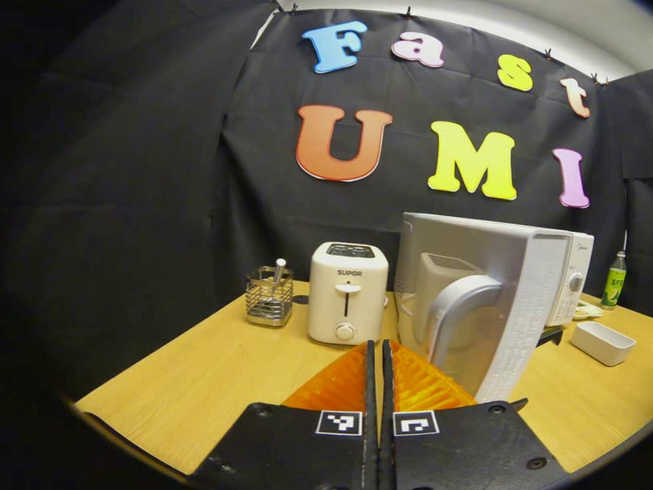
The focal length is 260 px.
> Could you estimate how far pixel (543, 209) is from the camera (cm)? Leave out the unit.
68.7
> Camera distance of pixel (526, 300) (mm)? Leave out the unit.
95
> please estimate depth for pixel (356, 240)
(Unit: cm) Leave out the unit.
78.0
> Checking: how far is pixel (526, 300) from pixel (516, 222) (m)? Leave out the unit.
0.850
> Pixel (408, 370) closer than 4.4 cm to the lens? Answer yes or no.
no
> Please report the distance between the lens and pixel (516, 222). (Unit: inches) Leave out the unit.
28.3
